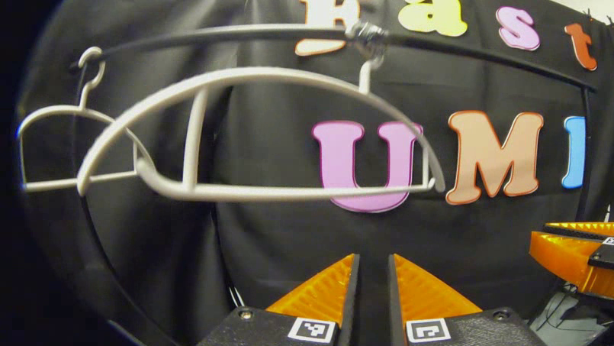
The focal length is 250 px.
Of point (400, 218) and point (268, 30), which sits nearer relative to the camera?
point (268, 30)

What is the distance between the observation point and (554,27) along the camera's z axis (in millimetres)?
368

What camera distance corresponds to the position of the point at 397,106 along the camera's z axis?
1.942 ft

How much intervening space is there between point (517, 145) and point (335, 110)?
1.736 feet

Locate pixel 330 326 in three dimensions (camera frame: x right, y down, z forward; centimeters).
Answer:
(0.3, 6.4, 7.4)

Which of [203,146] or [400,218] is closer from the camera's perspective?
[400,218]

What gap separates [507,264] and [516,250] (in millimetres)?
63

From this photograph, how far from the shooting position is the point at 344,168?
644mm

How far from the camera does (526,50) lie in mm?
443

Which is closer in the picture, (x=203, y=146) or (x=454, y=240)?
(x=454, y=240)

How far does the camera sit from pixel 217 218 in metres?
0.742

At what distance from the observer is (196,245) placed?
67.1 centimetres

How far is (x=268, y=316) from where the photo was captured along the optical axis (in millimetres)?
80

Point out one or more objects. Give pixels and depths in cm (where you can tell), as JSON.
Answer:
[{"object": "smooth white plastic hanger", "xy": [256, 192]}, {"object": "thin dark rail", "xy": [233, 32], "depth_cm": 19.6}]

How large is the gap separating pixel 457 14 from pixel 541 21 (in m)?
0.382

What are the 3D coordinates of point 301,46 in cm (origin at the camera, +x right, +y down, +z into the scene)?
(-4.1, -44.3, 67.6)

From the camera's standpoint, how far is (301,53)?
67.5cm

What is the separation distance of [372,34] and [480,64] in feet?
1.818
